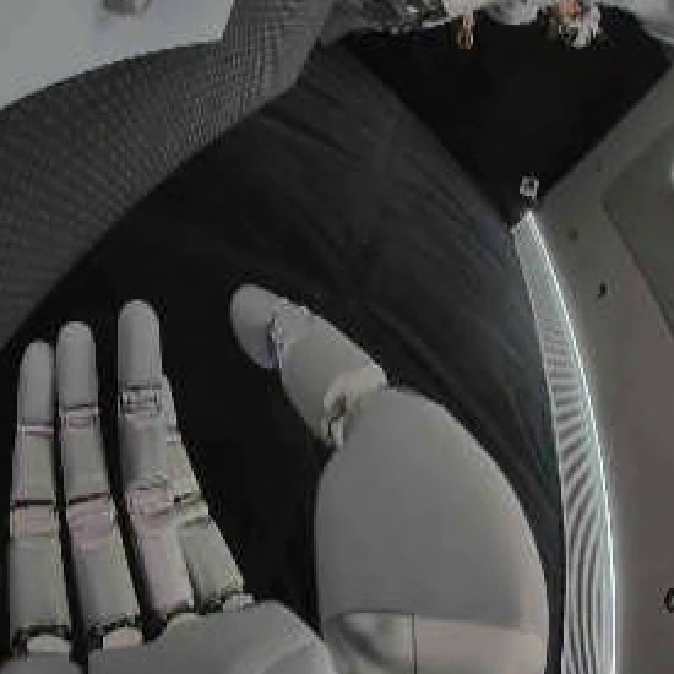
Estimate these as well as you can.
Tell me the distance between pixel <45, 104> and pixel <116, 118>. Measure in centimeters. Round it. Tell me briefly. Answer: Measured in 3D, the distance from pixel <45, 104> to pixel <116, 118> is 8 cm.
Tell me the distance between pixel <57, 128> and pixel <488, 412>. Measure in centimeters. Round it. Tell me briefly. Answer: Measured in 3D, the distance from pixel <57, 128> to pixel <488, 412> is 127 cm.
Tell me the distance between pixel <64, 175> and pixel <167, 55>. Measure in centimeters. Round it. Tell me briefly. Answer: Measured in 3D, the distance from pixel <64, 175> to pixel <167, 55> is 11 cm.
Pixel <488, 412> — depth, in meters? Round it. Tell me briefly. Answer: The depth of pixel <488, 412> is 1.15 m.
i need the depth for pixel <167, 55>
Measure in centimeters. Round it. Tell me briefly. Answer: The camera is separated from pixel <167, 55> by 20 cm.
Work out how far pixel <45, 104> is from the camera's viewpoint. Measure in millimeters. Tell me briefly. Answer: In this image, the depth of pixel <45, 104> is roughly 112 mm.
